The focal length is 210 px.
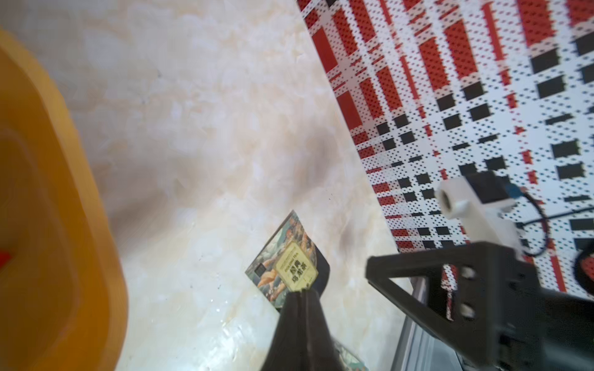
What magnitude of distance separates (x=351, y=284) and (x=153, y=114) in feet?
0.944

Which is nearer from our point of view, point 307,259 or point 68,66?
point 68,66

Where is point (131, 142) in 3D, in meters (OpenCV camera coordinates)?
(-0.117, -0.028, 0.149)

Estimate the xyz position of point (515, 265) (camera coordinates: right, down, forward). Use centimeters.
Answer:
(13.6, 4.6, 12.9)

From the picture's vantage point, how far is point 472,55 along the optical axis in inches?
10.92

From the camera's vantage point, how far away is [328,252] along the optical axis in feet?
0.882

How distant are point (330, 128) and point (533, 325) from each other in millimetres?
269

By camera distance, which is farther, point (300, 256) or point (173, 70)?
point (300, 256)

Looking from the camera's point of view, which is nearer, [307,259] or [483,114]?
[307,259]

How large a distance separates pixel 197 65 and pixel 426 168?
1.235 feet

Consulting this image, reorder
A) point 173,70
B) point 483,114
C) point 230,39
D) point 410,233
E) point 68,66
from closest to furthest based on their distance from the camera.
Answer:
point 68,66
point 173,70
point 230,39
point 483,114
point 410,233

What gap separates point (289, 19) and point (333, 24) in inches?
4.07

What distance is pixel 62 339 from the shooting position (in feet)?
0.361

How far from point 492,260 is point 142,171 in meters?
0.236

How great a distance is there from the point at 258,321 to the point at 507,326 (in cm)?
17.4

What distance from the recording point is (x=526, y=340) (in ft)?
0.393

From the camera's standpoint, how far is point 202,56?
0.647ft

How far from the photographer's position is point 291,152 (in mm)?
256

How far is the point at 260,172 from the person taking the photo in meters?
0.219

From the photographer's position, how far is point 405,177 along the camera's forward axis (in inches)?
15.74

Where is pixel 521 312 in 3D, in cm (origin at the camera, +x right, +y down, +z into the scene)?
(13.3, 7.0, 12.3)

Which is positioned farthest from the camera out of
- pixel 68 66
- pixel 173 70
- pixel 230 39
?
pixel 230 39

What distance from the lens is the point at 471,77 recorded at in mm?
286
